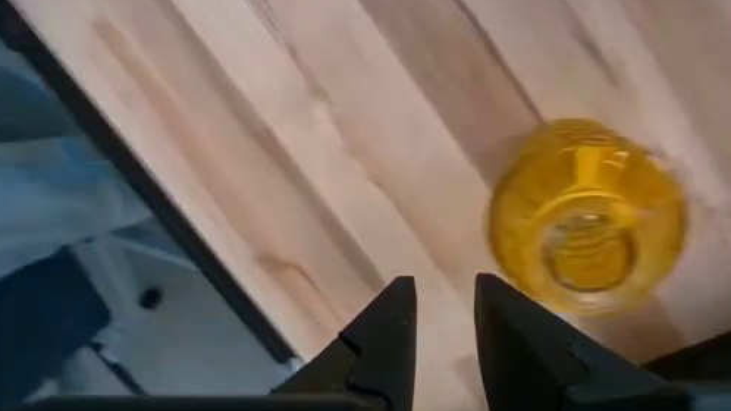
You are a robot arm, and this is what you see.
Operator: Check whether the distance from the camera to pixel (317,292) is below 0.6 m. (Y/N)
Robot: Y.
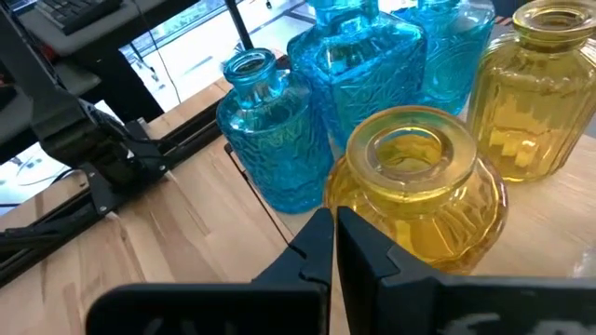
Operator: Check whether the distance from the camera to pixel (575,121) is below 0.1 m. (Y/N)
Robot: N.
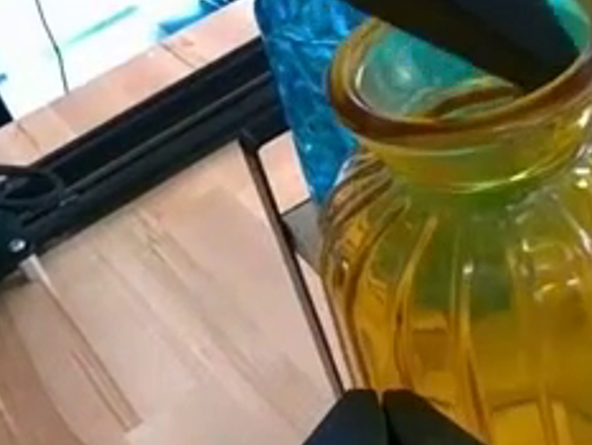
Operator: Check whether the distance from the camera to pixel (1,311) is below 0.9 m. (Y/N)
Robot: Y.
